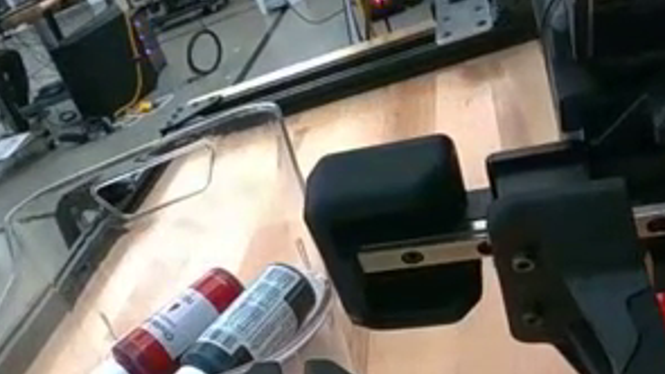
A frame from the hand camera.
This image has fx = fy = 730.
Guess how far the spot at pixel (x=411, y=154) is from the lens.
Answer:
197 millimeters
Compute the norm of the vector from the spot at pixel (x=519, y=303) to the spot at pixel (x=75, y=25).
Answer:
4581 millimeters
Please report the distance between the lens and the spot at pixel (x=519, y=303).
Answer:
174 millimeters
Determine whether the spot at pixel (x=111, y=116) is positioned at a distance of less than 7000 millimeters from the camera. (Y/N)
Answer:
Y
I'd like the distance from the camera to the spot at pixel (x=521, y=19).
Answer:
686 millimeters
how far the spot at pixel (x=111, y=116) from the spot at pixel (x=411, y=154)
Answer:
4289 millimeters
